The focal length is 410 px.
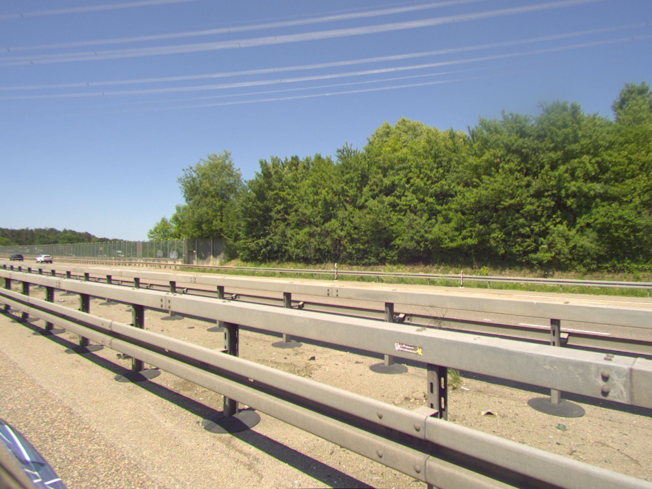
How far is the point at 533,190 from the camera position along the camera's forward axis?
27.5 metres

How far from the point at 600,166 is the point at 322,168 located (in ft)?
83.7

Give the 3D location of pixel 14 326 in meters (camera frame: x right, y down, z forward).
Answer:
(-6.29, 1.61, 8.50)

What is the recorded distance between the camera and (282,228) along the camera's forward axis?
40984 mm

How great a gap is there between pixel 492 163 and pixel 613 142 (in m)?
7.89

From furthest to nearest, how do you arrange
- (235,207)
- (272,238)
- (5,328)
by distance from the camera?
(235,207) > (272,238) > (5,328)

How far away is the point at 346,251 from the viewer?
122 ft

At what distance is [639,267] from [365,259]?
776 inches

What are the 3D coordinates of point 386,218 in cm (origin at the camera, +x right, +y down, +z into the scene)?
(514, -218, 3417)

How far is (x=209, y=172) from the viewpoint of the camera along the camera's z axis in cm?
5226

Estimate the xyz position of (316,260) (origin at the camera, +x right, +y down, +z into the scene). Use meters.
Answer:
(-0.85, 1.45, 38.96)

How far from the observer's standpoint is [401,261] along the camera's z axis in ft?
111

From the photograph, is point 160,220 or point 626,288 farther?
point 160,220

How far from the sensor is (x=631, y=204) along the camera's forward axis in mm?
24223

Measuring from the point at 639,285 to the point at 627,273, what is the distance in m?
4.39

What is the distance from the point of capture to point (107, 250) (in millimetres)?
67909

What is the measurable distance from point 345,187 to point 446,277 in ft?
50.4

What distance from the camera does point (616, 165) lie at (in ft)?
93.6

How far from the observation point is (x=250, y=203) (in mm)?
43287

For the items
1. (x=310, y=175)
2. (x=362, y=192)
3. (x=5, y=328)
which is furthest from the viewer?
(x=310, y=175)

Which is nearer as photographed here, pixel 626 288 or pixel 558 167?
pixel 626 288

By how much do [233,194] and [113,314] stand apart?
42630 millimetres
